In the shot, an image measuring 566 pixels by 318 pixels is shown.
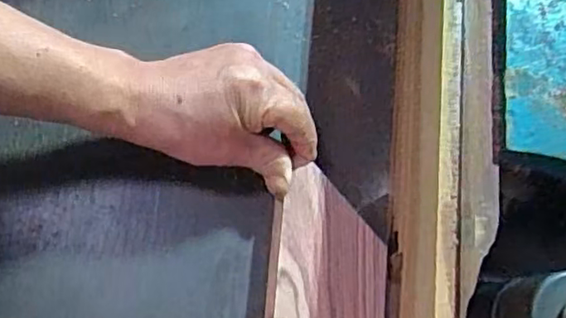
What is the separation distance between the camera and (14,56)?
318 millimetres

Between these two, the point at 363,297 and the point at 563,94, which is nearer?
the point at 563,94

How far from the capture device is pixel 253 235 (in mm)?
418

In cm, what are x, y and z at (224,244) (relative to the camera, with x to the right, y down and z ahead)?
(-4.2, 6.0, 41.5)

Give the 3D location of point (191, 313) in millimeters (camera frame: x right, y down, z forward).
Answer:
(-63, 107, 401)

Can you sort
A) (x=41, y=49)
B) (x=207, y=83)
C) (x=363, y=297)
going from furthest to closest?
(x=363, y=297)
(x=207, y=83)
(x=41, y=49)

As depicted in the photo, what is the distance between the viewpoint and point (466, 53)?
14.38 inches

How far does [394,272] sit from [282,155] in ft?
0.37

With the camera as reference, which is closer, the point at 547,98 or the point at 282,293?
the point at 547,98

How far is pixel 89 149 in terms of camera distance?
0.43 m

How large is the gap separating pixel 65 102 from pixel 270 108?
0.402 feet

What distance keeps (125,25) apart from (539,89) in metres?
0.29

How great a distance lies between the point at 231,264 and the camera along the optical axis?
412 millimetres

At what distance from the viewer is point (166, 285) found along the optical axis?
404mm

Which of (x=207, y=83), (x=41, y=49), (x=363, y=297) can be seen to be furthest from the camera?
(x=363, y=297)

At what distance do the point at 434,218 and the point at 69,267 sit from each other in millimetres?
243

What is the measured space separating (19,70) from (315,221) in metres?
0.21

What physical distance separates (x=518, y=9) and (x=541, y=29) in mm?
17

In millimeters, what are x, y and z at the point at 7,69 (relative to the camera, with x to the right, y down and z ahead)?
(-151, -50, 317)

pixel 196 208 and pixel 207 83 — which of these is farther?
pixel 196 208

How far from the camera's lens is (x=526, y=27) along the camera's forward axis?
36.6cm

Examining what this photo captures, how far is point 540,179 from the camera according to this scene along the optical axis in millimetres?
448

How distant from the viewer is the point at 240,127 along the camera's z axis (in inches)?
14.54
